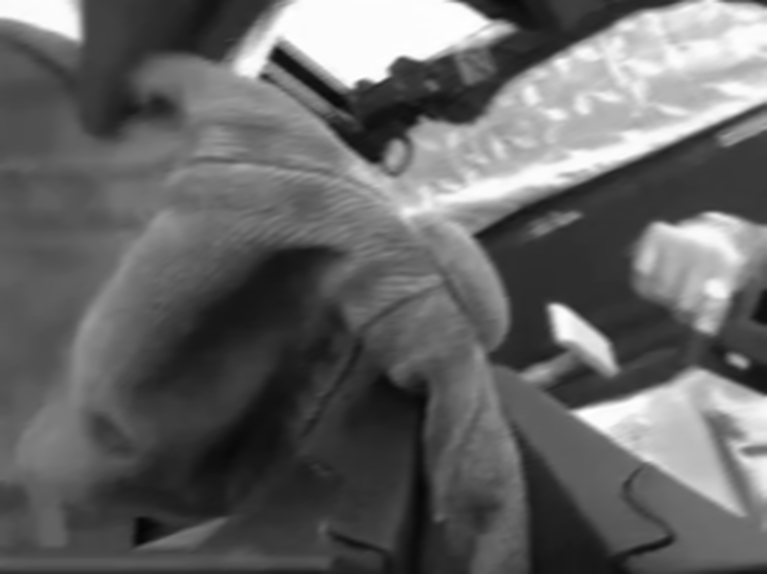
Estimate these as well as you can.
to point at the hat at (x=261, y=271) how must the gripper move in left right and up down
2.6 centimetres to the left; 2.2 centimetres up

